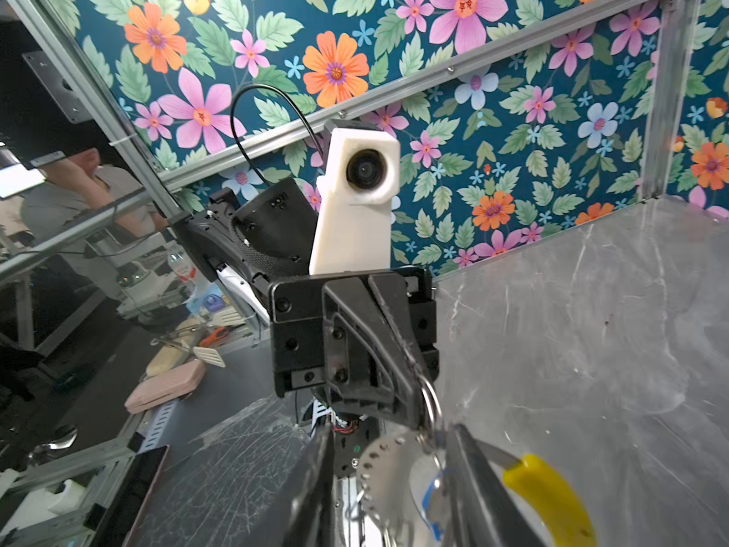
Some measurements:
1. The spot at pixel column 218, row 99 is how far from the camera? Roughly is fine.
~57cm
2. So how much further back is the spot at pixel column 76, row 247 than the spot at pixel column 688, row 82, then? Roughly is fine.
~15cm
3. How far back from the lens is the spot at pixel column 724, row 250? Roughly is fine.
~49cm
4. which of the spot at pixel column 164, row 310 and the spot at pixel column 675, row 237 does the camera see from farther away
The spot at pixel column 164, row 310
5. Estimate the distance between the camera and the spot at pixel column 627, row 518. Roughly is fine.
~31cm
